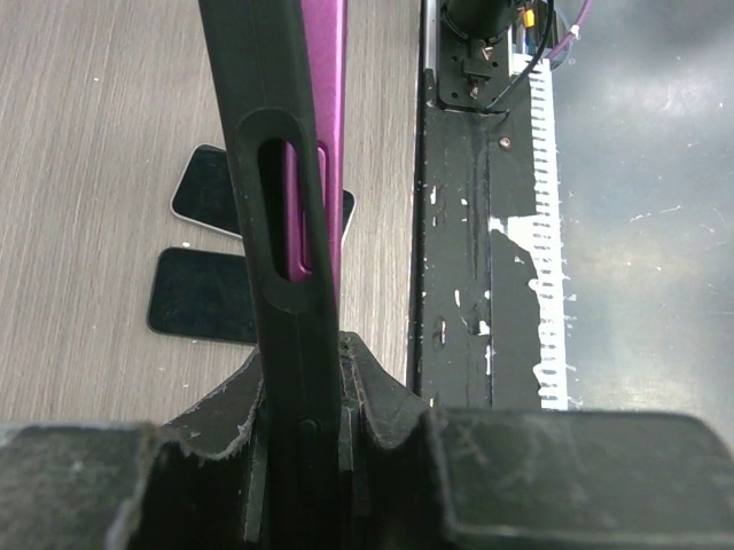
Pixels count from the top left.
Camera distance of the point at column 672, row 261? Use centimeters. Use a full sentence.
From where the picture was taken, the point at column 672, row 261 is about 48.3 centimeters away.
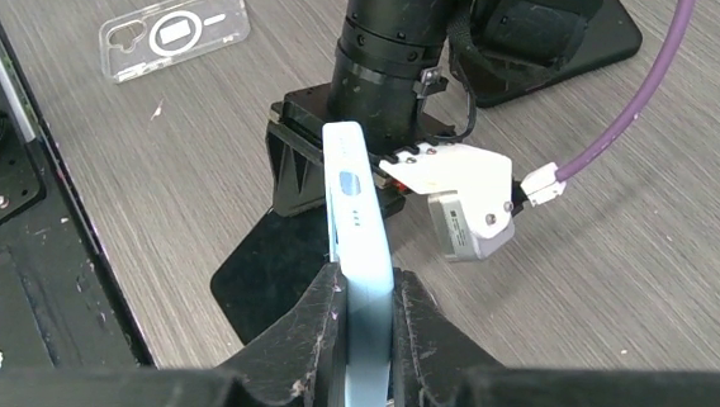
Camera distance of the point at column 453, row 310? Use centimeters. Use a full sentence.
From where the picture was taken, the point at column 453, row 310 is about 40.1 centimeters away.
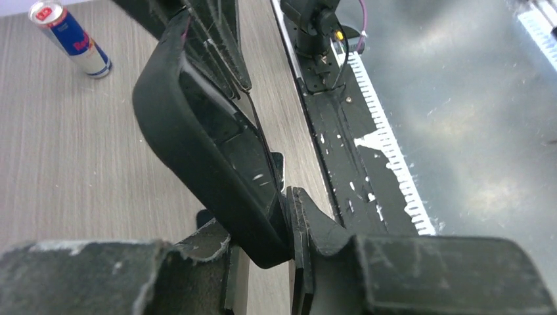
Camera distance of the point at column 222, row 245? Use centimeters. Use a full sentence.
From where the picture was taken, the point at column 222, row 245 is about 7.6 centimeters away.
